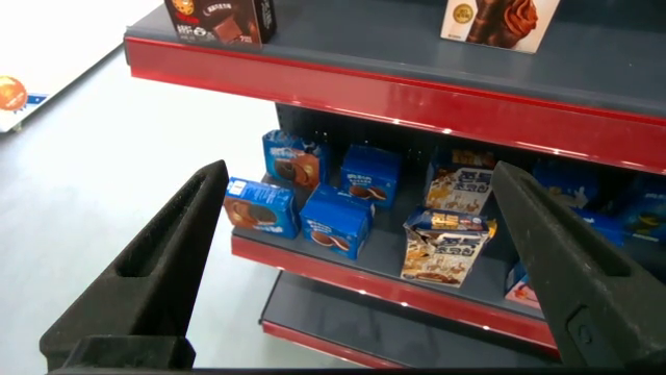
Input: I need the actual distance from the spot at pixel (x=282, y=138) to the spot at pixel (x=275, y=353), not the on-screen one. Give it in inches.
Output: 29 inches
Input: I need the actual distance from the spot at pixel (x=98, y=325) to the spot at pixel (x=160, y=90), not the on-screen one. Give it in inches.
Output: 85 inches
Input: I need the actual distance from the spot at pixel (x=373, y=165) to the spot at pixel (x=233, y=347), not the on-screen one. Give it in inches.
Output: 32 inches
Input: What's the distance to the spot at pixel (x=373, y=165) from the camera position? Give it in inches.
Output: 26 inches
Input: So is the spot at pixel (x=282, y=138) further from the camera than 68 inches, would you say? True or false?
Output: false
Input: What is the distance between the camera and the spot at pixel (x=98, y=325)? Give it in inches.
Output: 3 inches
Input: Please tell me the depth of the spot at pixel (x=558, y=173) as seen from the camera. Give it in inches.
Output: 23 inches
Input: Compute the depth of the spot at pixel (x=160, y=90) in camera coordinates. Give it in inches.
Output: 76 inches
